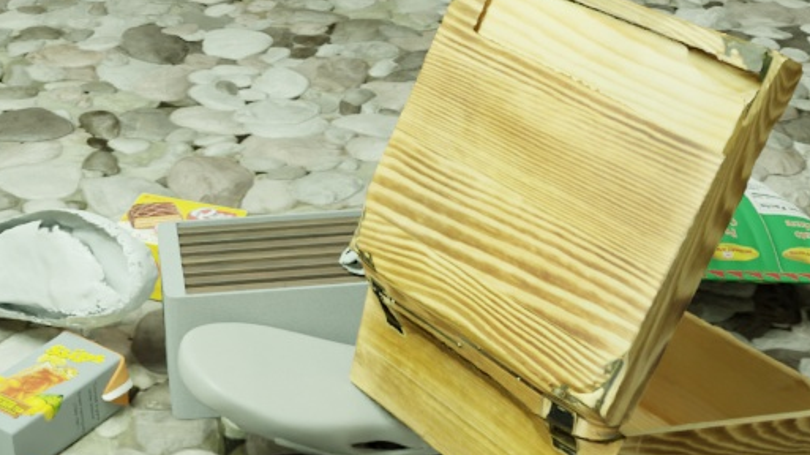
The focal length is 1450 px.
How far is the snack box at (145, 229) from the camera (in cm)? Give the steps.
Endpoints: (241, 208), (152, 299)
Physical span ≈ 11.3 cm
Apparent span = √((241 - 152)² + (299 - 208)²) = 127 px
Depth = focal length × physical span / apparent span = 1450 × 11.3 / 127 = 129.0 cm
